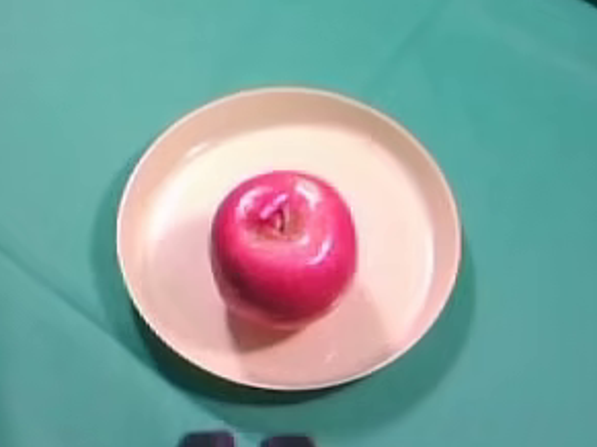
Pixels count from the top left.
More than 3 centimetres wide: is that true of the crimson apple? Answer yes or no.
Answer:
yes
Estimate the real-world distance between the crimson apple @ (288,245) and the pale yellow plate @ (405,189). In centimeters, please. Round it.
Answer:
12 centimetres
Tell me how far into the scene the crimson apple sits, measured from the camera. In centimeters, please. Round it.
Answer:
48 centimetres
